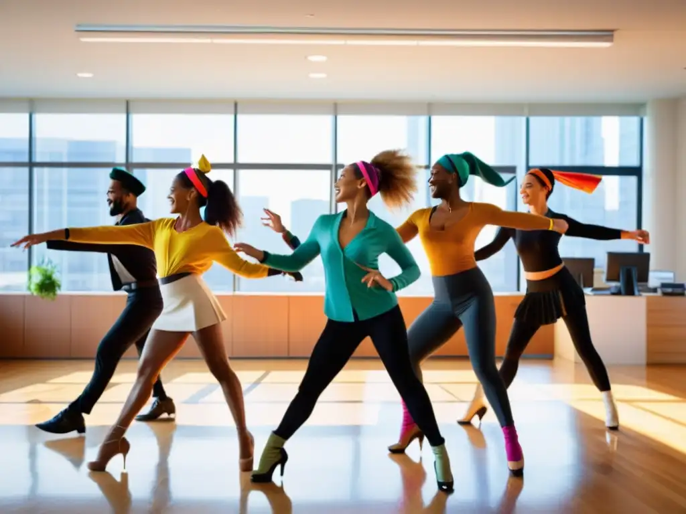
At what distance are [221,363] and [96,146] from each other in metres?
6.45

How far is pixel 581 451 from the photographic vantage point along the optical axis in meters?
4.61

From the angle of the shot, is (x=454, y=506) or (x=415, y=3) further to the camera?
(x=415, y=3)

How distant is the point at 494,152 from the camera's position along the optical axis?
32.7 ft

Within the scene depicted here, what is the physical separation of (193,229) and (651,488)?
2.47 metres

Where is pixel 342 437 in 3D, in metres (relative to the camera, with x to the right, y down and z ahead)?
(0.00, 1.08, 4.98)

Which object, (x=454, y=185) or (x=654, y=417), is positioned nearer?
(x=454, y=185)

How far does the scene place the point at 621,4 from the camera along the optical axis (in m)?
5.90

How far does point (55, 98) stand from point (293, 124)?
2809 mm

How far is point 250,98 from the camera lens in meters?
9.73

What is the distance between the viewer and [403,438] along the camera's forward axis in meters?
4.55

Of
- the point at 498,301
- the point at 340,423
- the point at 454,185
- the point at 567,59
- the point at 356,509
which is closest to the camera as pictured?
the point at 356,509

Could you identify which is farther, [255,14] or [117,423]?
[255,14]

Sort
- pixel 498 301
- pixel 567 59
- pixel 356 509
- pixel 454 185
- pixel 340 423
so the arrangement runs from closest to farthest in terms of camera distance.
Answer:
1. pixel 356 509
2. pixel 454 185
3. pixel 340 423
4. pixel 567 59
5. pixel 498 301

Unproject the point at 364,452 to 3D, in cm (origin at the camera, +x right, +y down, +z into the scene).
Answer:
(12, 107, 457)

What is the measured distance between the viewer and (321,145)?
32.5 feet

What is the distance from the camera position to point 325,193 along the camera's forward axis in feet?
32.7

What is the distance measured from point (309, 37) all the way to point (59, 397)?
349 cm

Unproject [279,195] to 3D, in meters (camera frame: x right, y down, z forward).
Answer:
(-0.75, -0.73, 9.92)

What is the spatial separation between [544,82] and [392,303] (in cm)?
565

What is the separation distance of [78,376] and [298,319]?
96.5 inches

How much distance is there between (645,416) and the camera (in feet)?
18.8

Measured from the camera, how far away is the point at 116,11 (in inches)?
242
